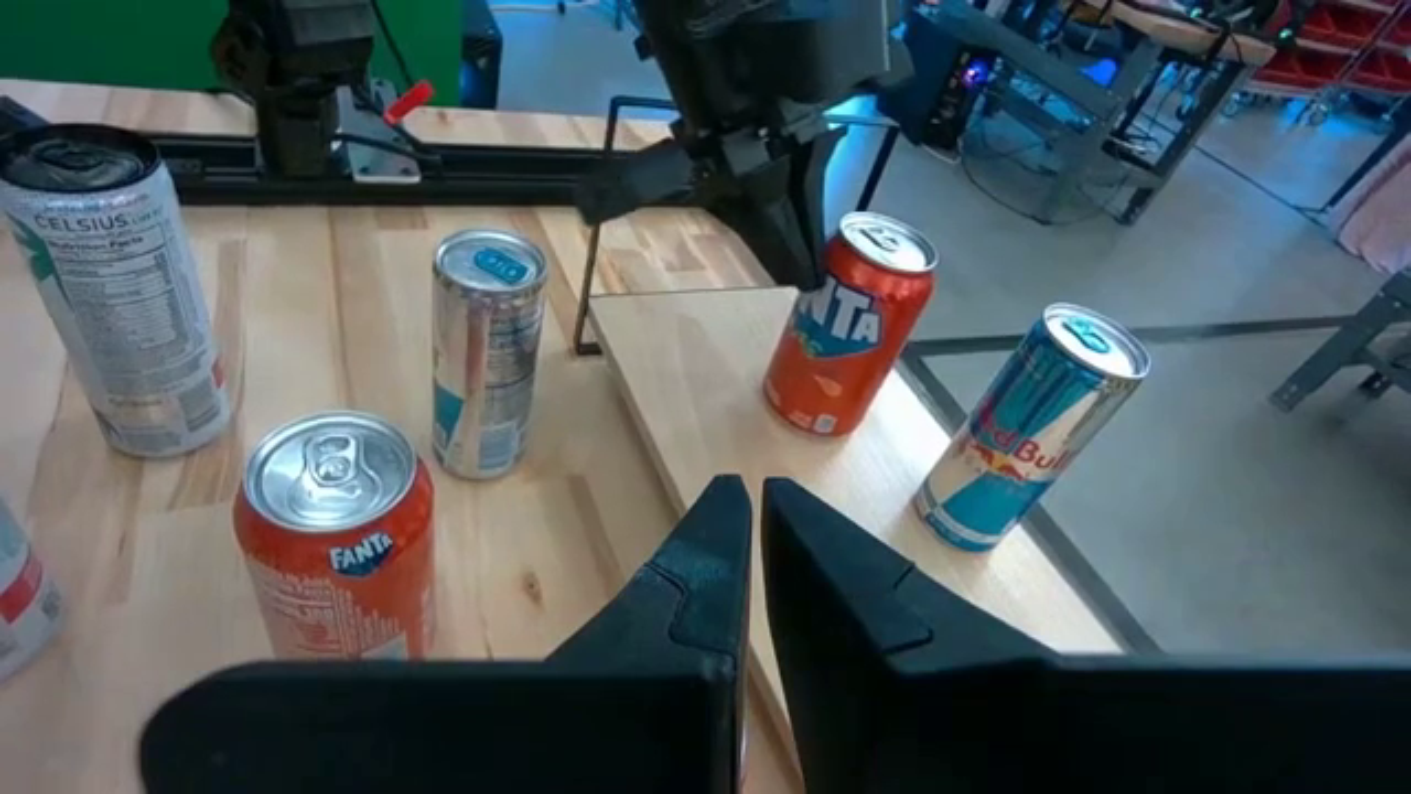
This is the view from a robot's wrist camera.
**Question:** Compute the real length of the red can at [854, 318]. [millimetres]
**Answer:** The true length of the red can at [854, 318], not its pixel size, is 130mm.

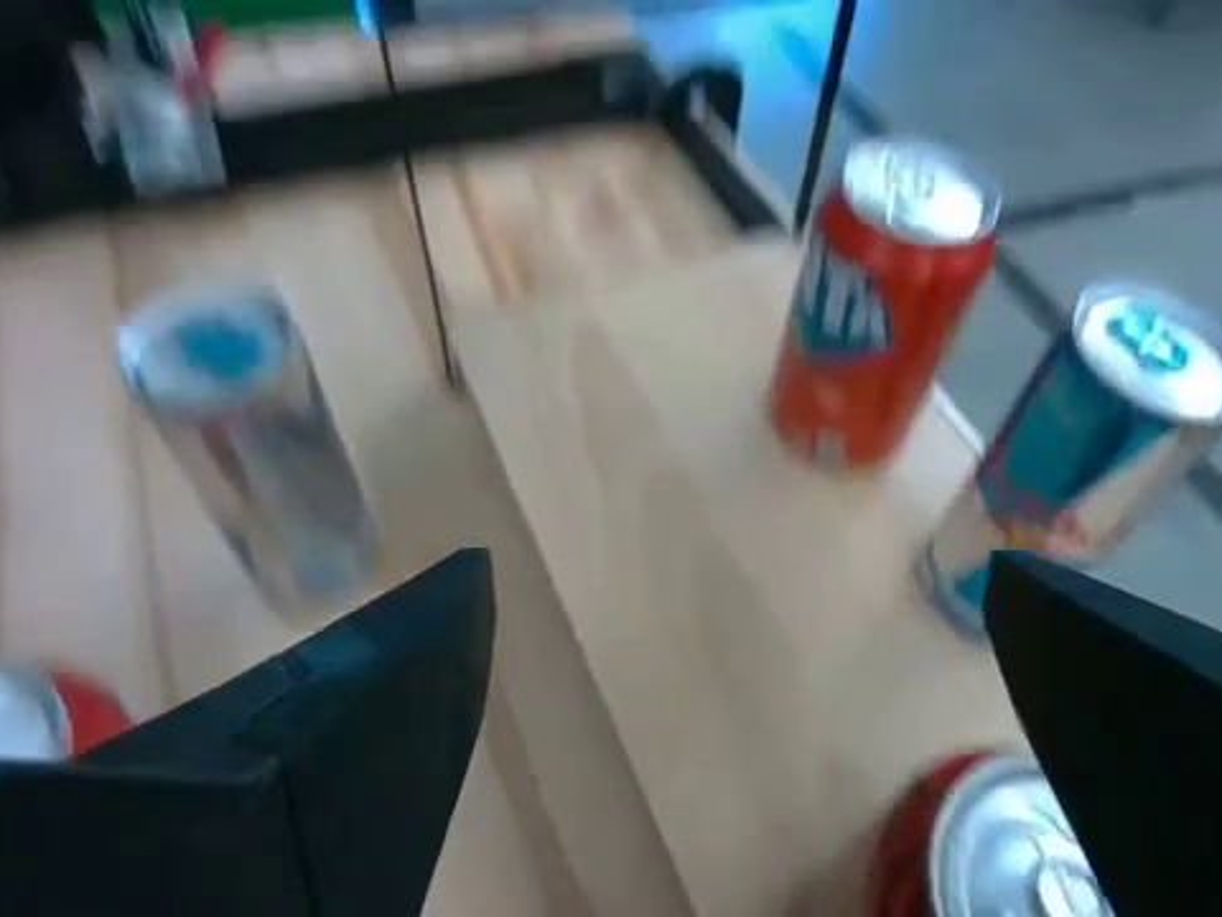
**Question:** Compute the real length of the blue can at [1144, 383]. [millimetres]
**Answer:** The true length of the blue can at [1144, 383], not its pixel size, is 134mm.

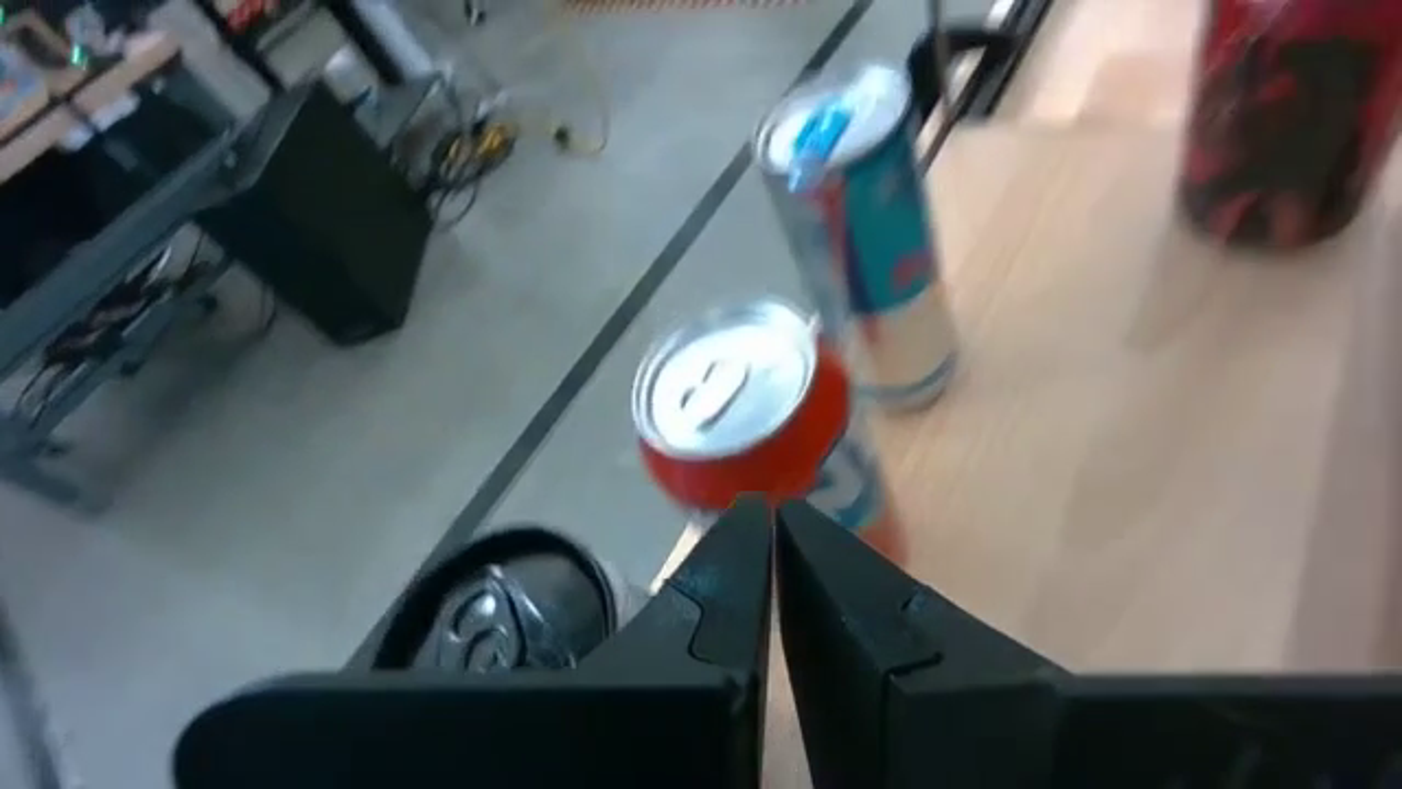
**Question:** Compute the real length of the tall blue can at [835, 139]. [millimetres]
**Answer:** The true length of the tall blue can at [835, 139], not its pixel size, is 133mm.

